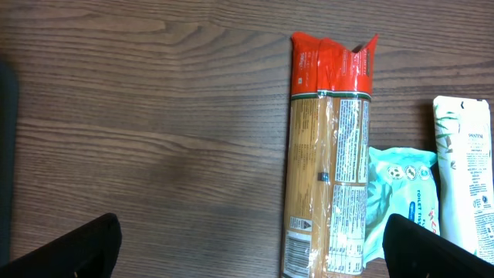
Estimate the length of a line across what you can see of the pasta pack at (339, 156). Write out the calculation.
Real size ~ 7.4 cm
Opposite edges: (287, 154), (368, 158)
Apparent size = sqrt((368 - 287)**2 + (158 - 154)**2) = 81 px
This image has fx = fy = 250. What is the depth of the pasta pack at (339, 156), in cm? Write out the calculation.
Distance = focal length * real size / apparent size = 250 * 7.4 / 81 = 22.8 cm
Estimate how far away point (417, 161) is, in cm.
24.7
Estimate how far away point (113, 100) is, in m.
0.272
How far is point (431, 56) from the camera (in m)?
0.273
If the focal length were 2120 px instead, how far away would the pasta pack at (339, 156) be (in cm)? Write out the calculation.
Distance = focal length * real size / apparent size = 2120 * 7.4 / 81 = 193.7 cm
